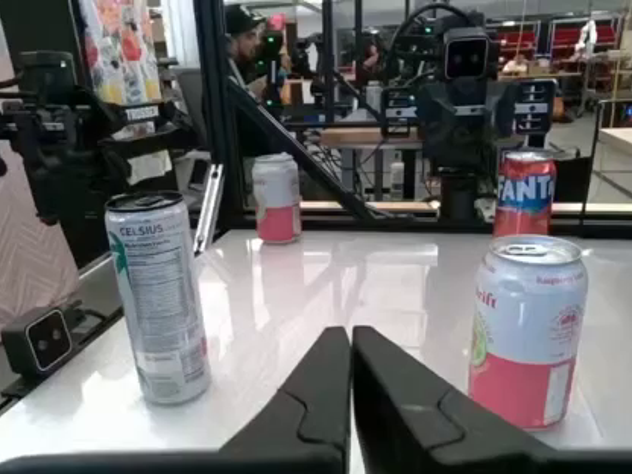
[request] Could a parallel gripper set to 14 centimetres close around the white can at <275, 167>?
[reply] yes
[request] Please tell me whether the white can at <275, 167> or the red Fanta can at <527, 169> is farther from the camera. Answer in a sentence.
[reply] Seen from the camera, of the white can at <275, 167> and the red Fanta can at <527, 169> the further one is the white can.
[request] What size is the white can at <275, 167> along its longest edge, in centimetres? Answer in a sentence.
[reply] In the real world, the longest dimension of the white can at <275, 167> is about 12 centimetres.
